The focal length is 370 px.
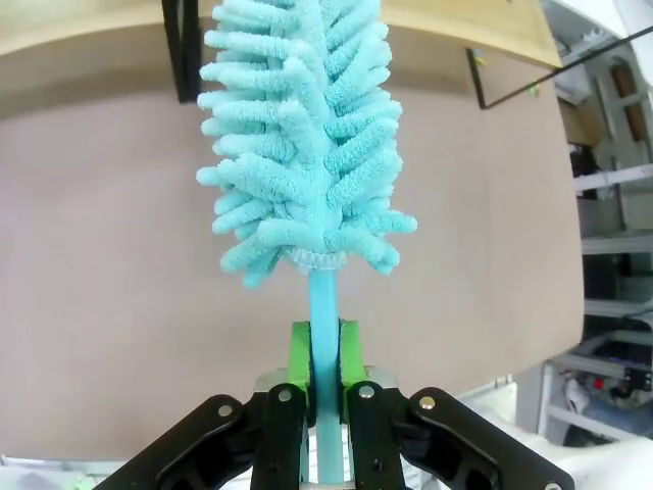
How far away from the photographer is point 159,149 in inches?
13.66

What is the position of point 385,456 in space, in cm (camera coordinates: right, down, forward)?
(1.7, 5.1, 8.3)

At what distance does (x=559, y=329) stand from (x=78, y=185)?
713mm

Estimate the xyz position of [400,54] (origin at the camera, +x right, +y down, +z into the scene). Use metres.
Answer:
(0.106, -0.259, 0.428)

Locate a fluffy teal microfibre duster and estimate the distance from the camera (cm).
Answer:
[307, 153], 11.5 cm

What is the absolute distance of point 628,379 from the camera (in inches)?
44.83

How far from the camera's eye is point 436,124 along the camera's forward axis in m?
0.44

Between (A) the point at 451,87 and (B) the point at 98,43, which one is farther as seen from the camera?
(A) the point at 451,87

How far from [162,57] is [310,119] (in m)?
0.34

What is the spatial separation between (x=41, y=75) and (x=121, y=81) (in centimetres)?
10.8

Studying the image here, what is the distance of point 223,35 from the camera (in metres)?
0.11

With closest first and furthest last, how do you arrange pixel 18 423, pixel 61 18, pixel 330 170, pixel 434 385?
pixel 330 170
pixel 61 18
pixel 18 423
pixel 434 385

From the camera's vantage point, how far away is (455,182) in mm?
452

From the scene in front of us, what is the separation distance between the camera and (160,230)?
349 mm

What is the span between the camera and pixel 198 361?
36.2 centimetres

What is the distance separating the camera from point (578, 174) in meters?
1.51

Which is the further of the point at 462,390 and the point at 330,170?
the point at 462,390

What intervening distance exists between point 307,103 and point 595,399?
2.19 m
